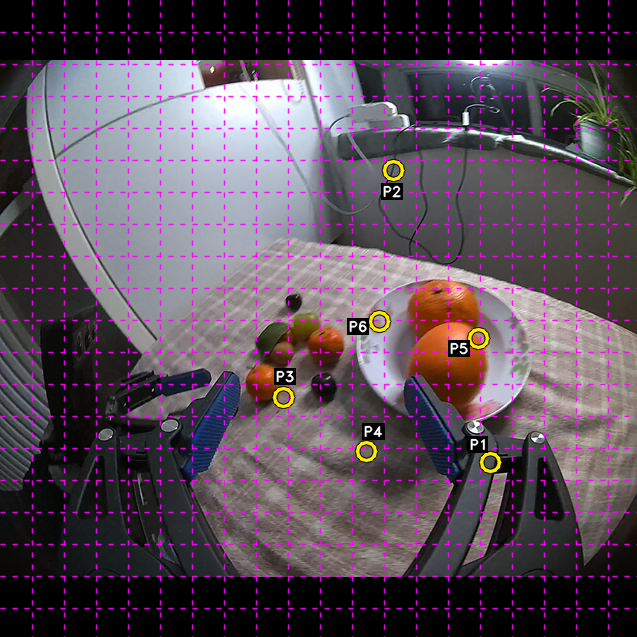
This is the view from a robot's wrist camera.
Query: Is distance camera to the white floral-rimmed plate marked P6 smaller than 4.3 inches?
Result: No
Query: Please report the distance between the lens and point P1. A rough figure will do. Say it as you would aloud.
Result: Two inches
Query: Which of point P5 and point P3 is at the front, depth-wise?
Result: Point P5
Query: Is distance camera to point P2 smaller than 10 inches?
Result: No
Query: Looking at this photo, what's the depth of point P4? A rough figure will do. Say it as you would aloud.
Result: Seven inches
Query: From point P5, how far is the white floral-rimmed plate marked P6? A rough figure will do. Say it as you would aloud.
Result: Five inches
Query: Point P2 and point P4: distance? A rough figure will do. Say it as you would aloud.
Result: Twenty-three inches
